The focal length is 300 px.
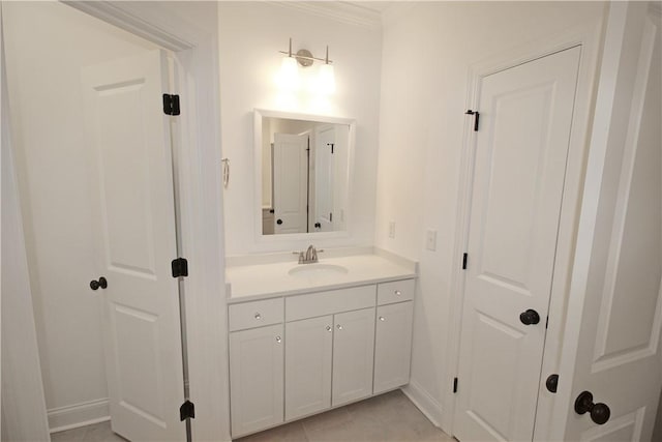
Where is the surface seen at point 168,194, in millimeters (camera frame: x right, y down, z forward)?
(-727, -120, 1356)

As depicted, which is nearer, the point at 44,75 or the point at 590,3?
the point at 590,3

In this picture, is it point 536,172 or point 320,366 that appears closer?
point 536,172

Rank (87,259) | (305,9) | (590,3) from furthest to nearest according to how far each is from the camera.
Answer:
(305,9) → (87,259) → (590,3)

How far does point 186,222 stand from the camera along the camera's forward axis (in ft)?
4.53

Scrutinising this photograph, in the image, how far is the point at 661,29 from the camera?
690 millimetres

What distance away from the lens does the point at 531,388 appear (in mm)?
1364

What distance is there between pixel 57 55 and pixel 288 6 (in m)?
1.33

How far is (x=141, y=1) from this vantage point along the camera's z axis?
3.42ft

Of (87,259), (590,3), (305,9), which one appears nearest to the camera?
(590,3)

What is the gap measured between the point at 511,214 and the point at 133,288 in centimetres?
184

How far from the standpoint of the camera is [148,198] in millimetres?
1383

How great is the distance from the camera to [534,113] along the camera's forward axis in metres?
1.29

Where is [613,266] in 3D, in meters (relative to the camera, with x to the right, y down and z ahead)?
(0.69, 0.11, 0.74)

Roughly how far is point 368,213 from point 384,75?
3.49 feet

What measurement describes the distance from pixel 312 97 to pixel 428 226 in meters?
1.20

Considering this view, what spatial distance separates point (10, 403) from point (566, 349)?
1.43m

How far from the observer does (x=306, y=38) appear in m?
2.10

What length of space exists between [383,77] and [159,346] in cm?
227

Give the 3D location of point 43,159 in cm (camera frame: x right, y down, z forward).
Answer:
(-150, -32, 159)

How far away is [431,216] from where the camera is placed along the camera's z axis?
1854 mm

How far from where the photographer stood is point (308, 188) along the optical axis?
2283 mm
